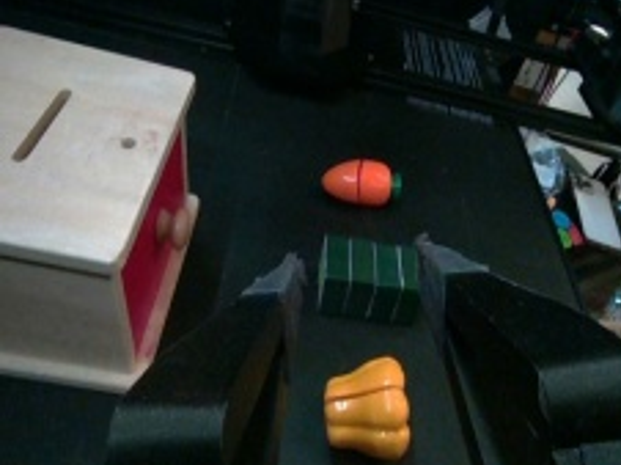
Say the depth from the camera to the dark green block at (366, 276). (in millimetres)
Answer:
339 millimetres
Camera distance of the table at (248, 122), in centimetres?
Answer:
47.2 centimetres
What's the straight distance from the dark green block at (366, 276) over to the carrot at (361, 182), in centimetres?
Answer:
9.7 centimetres
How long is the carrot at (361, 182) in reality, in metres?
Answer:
0.078 metres
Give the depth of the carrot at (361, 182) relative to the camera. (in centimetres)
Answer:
41.7 centimetres
